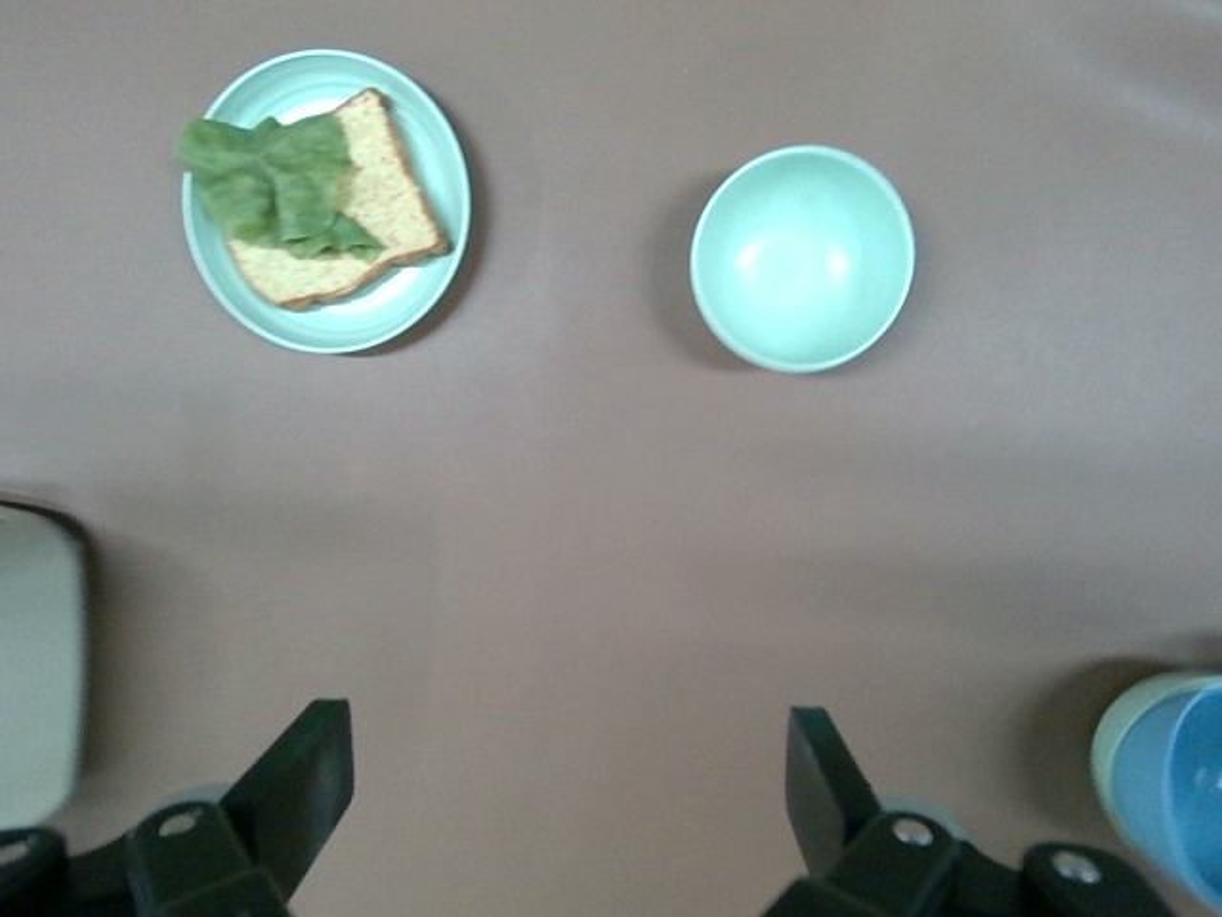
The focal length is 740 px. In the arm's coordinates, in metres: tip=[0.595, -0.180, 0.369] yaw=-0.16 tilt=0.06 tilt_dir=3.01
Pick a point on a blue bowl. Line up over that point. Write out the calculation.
Blue bowl: pixel (804, 249)
Where the gripper would land: (635, 506)
Offset right in the image ≈ 0.118 m
Offset up in the image ≈ 0.174 m
Image right, in the arm's axes = (cos(yaw), sin(yaw)) = (cos(-0.16), sin(-0.16)) = (0.987, -0.159)
Image up, in the arm's axes = (-sin(yaw), cos(yaw)) = (0.159, 0.987)
Move = offset right × image right + offset up × image up = 0.118 × (0.987, -0.159) + 0.174 × (0.159, 0.987) = (0.144, 0.153) m
Target = tip + move = (0.595, -0.180) + (0.144, 0.153) = (0.739, -0.027) m
Length of the move = √(0.144² + 0.153²) = 0.210 m
Already lined up (within 0.02 m)? 0.210 ≥ 0.02, so no
